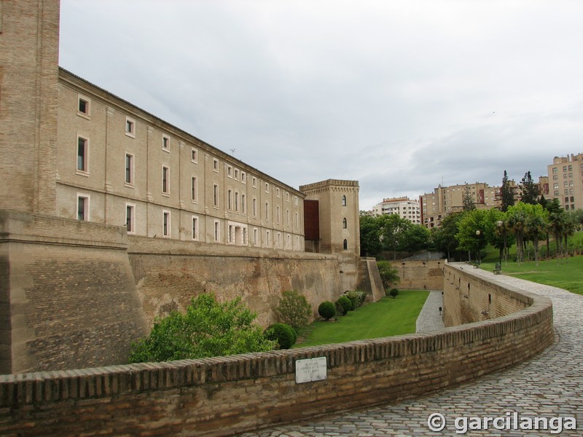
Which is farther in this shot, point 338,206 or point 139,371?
point 338,206

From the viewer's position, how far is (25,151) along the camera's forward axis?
16172mm

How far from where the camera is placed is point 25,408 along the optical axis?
461 centimetres

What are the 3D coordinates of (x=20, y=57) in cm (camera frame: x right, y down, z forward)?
(-924, -551, 1642)

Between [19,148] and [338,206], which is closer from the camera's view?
[19,148]

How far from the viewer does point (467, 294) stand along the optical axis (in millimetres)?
21953

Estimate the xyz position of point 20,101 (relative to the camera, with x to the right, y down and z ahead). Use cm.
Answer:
(-916, -394, 1623)

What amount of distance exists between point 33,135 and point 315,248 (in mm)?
45704

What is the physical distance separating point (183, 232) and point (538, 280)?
21419 millimetres

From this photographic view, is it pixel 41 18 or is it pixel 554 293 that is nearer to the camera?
pixel 41 18

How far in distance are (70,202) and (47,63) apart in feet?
21.6

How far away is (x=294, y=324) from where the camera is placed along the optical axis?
1227 inches

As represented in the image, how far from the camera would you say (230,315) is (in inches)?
660

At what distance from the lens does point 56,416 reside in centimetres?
469

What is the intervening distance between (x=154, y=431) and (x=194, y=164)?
29611mm

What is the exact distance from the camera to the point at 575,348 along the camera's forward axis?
965 centimetres

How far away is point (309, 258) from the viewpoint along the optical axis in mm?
40344

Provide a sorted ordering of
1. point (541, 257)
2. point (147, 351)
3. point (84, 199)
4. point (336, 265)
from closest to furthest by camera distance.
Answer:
point (147, 351), point (84, 199), point (336, 265), point (541, 257)

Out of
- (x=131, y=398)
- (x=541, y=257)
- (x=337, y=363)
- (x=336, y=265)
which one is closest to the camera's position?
(x=131, y=398)

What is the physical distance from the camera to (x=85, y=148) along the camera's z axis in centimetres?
2252

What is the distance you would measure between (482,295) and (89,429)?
1598 centimetres

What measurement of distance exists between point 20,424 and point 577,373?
25.5 ft

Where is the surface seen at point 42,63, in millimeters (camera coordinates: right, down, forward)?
(-8685, -5430, 16797)
